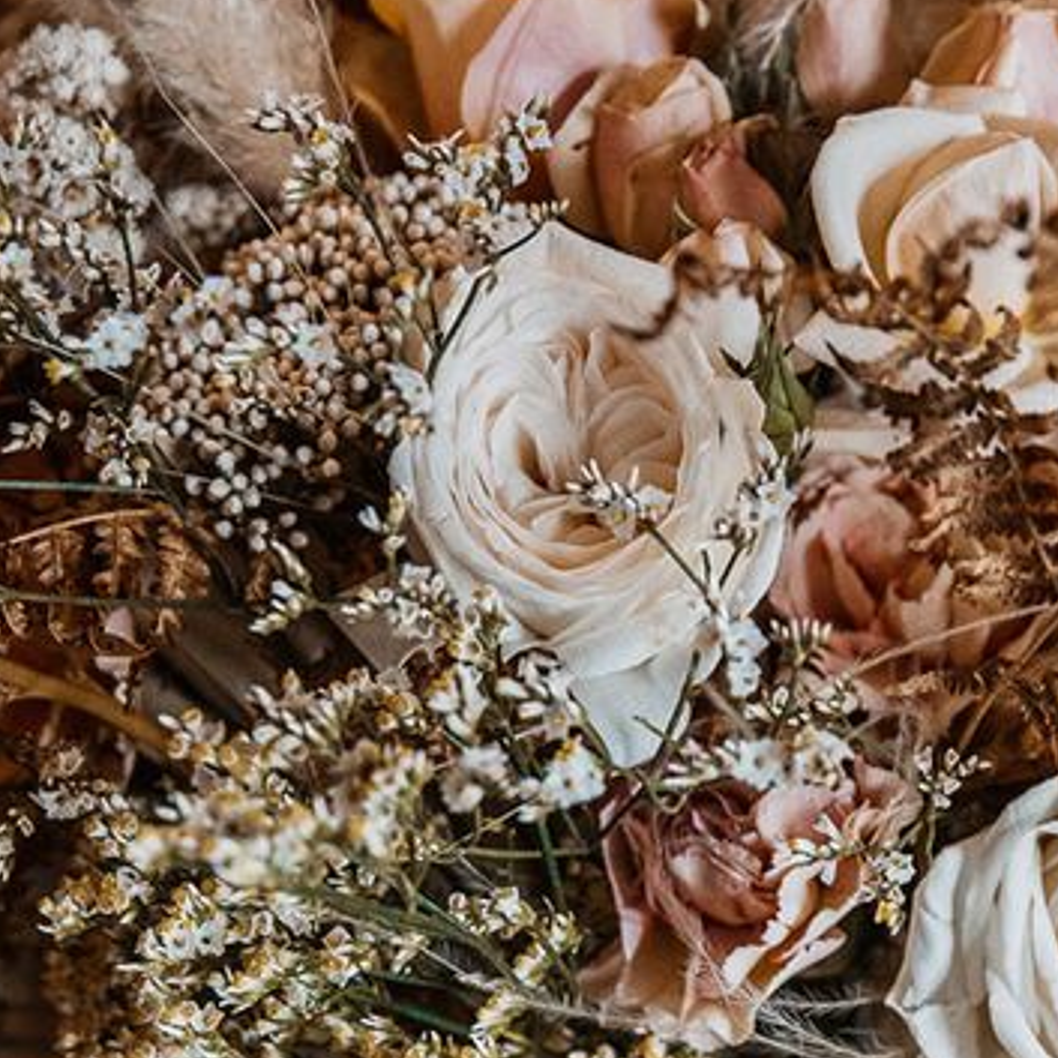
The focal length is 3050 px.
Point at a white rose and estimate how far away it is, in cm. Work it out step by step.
Position in the image: (618, 418)
Endpoints: (558, 226), (642, 753)
Span in the image = sqrt((642 - 558)^2 + (753 - 226)^2) = 534 px
True span: about 8.3 cm
Distance from the camera = focal length * true span / span in the image = 3050 * 8.3 / 534 = 47.4 cm
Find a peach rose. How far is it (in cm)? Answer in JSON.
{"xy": [531, 25], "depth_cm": 50.3}
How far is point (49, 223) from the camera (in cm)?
47.7
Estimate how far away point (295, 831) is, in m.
0.440
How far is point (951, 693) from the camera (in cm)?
48.7
